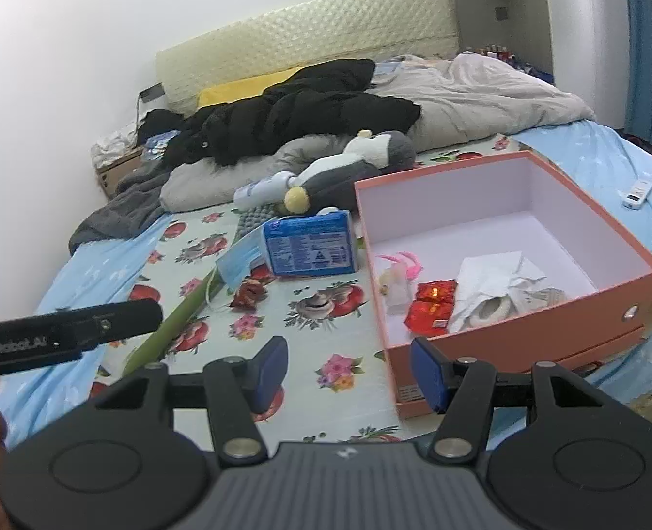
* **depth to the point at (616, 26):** 50.6 in
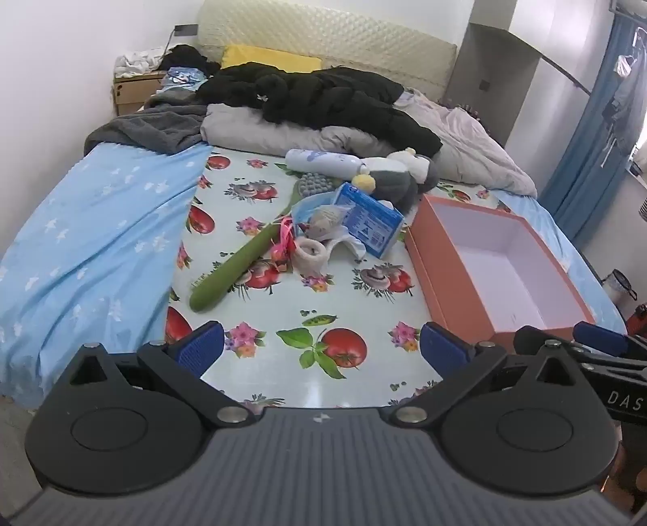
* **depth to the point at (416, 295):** 21.1 in
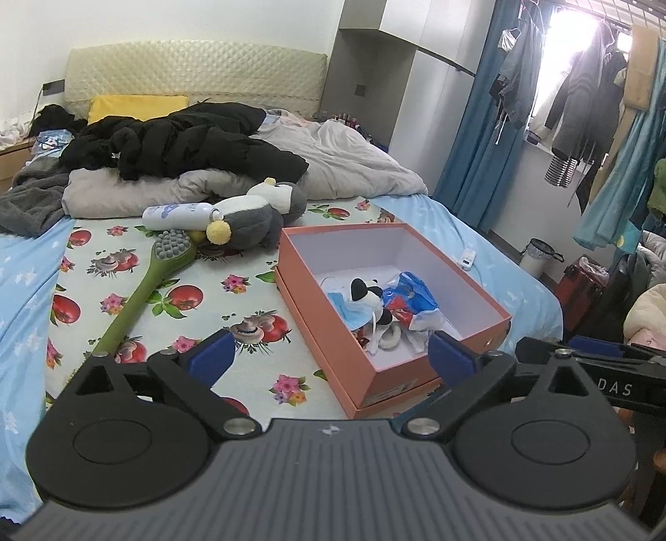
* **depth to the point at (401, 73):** 74.8 in
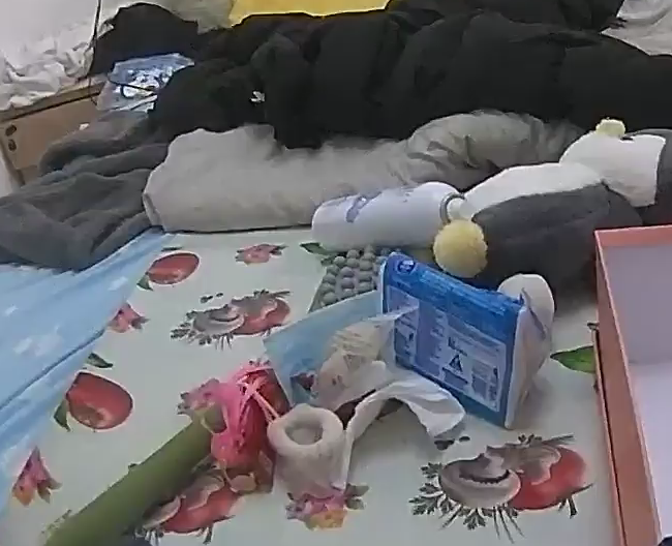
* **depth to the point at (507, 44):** 33.9 in
